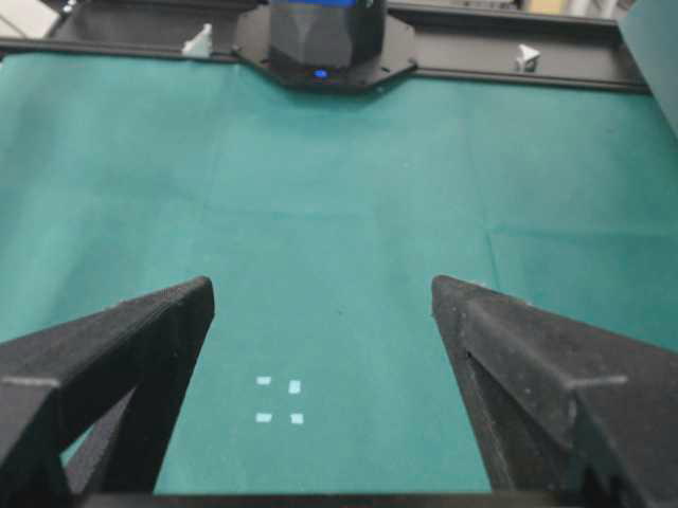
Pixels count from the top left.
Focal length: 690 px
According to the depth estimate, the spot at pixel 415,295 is 514 millimetres from the camera.
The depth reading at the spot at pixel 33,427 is 80 millimetres.
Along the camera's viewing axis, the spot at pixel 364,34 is 686 millimetres out.
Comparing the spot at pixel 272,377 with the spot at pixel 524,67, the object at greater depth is the spot at pixel 524,67.
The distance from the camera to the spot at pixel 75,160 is 584 millimetres.
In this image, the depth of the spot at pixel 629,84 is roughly 750 millimetres.
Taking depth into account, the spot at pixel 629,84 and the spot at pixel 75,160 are 576 millimetres apart.
